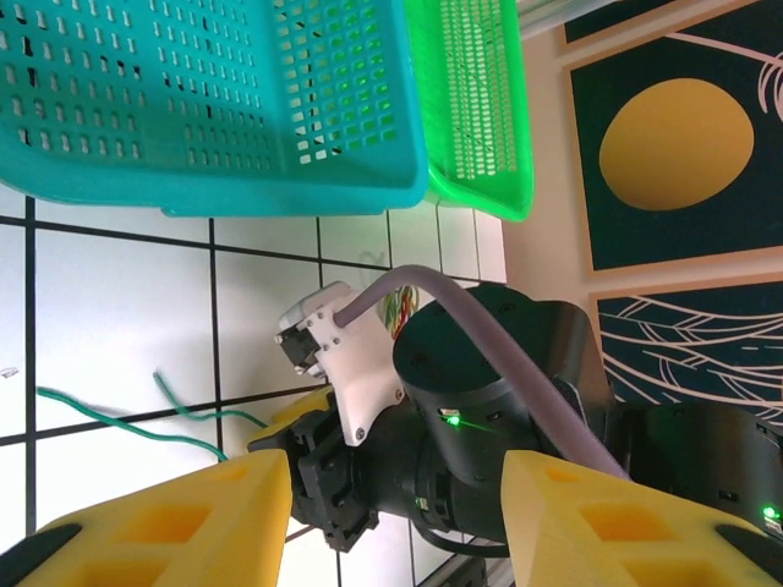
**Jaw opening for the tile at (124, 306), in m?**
0.092

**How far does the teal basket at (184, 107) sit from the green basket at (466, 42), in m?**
0.398

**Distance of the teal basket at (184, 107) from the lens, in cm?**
30.2

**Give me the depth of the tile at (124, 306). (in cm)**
26.1

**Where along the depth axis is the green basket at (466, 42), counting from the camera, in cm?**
57.6

